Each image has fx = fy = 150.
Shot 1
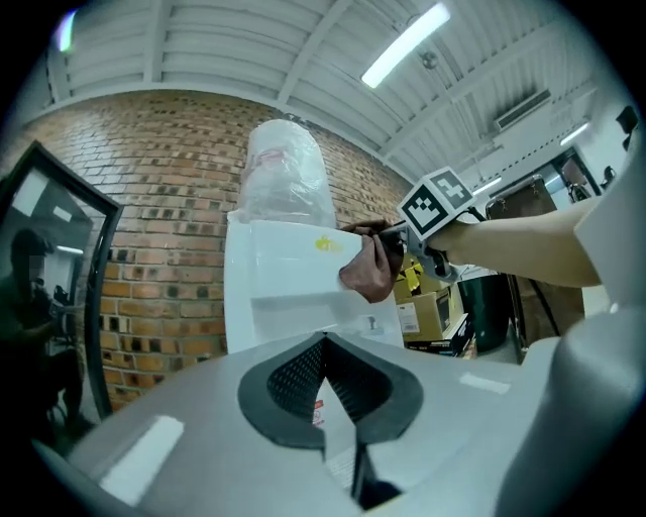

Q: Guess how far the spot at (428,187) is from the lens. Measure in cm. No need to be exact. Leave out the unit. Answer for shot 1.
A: 16
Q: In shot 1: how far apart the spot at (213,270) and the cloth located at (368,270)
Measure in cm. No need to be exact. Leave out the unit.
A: 53
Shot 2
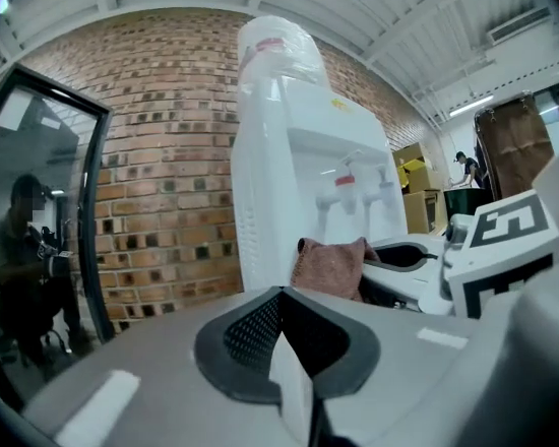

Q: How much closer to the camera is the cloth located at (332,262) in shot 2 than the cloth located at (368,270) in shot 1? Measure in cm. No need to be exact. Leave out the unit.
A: 10
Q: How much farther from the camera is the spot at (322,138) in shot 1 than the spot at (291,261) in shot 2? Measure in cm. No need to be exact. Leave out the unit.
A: 109
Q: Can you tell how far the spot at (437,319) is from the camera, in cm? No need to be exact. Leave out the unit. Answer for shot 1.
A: 56
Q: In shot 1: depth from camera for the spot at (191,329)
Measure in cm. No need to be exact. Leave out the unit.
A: 38
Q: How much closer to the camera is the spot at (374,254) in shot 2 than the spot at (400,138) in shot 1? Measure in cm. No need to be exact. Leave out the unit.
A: 166
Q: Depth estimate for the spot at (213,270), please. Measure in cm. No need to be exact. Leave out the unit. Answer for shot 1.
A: 48
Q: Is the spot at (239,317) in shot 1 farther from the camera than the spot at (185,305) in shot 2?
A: no
